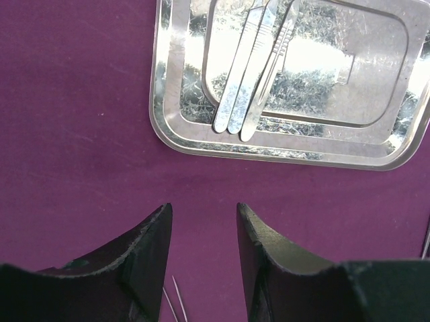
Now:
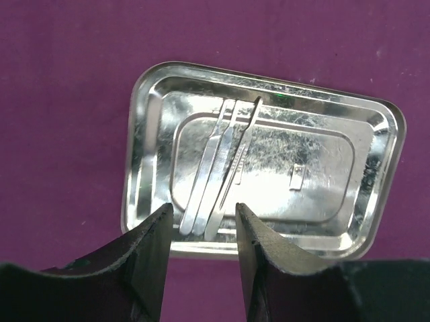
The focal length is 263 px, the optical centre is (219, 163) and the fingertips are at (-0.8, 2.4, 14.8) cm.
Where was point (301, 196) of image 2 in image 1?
[346, 93]
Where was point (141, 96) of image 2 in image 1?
out of view
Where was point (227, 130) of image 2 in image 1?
[271, 2]
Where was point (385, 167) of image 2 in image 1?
out of view
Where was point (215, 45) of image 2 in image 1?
out of view
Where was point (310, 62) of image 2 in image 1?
out of view
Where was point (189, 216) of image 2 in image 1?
[223, 111]
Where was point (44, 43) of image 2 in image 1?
out of view
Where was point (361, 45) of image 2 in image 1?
out of view
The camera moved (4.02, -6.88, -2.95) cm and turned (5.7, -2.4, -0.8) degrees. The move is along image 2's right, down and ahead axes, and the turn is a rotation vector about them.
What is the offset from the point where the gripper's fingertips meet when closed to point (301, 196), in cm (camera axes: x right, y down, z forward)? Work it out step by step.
Same point in image 1: (346, 93)
Lens distortion: small
With the camera's turn undone = (346, 93) rotated by (-5.7, 2.4, 0.8) degrees = (358, 121)
Parallax in y = 121 - 196 = -75 px
Pixels from centre = 121 - 163 = -42 px
Depth = (focal length × move down - pixels from centre × move ahead) / parallax = (263 × (-6.88) - (-42) × (-2.95)) / (-75) = (-1809.44 - 123.9) / (-75) = -1933.34 / (-75) = 25.8 cm
Right of the camera = (x - centre x) × depth / focal length = (301 - 219) × 25.8 / 263 = 8.0 cm
Down from the camera = (y - centre y) × depth / focal length = (196 - 163) × 25.8 / 263 = 3.2 cm
From the fingertips = (right, down, depth) - fingertips = (8.0, 3.2, 25.8) - (-0.8, 2.4, 14.8) = (8.8, 0.8, 11.0) cm
Between the fingers? no
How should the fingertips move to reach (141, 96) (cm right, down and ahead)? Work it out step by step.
Same point in image 1: out of view, so can't triangulate
Depth by eye ≈ 20.9 cm
Right of the camera = (x - centre x) × depth / focal length = (141 - 219) × 20.9 / 263 = -6.2 cm
Down from the camera = (y - centre y) × depth / focal length = (96 - 163) × 20.9 / 263 = -5.3 cm
From the fingertips = (right, down, depth) - fingertips = (-6.2, -5.3, 20.9) - (-0.8, 2.4, 14.8) = (-5.4, -7.7, 6.1) cm
Between the fingers? no
